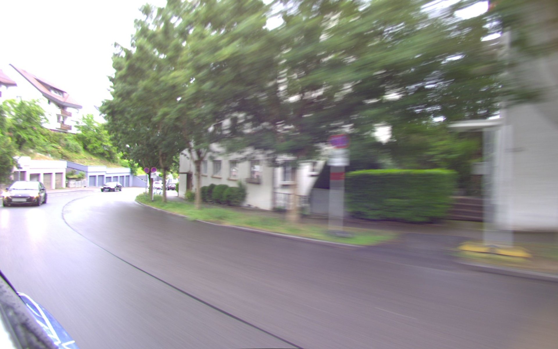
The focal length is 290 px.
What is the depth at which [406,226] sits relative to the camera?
388 inches

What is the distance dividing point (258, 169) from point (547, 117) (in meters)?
13.8

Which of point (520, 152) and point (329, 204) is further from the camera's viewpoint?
point (329, 204)

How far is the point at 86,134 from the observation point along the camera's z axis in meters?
61.0

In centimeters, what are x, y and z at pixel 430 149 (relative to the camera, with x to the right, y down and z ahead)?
(490, -74, 913)

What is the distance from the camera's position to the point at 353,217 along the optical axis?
1185 cm

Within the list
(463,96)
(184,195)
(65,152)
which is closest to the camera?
(463,96)

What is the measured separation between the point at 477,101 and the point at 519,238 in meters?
3.77

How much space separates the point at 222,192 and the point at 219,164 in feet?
11.9

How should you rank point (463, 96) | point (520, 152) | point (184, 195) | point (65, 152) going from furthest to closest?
point (65, 152)
point (184, 195)
point (520, 152)
point (463, 96)

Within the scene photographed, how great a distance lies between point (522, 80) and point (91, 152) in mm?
71305

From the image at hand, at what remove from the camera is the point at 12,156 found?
27759 mm

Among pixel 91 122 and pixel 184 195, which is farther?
pixel 91 122

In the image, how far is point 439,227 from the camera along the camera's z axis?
9.27 meters

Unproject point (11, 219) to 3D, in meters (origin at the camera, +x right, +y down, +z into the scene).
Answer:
(-10.37, 1.75, 11.44)

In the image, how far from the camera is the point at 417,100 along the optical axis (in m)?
6.67

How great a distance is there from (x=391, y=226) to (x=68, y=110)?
7084 centimetres

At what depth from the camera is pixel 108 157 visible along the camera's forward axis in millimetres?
66646

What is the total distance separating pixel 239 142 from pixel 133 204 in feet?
51.3

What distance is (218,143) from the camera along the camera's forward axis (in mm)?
12177

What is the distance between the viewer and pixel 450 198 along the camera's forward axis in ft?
30.6

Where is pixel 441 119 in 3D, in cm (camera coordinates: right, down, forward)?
(513, -162, 892)

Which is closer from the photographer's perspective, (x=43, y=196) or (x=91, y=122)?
(x=43, y=196)
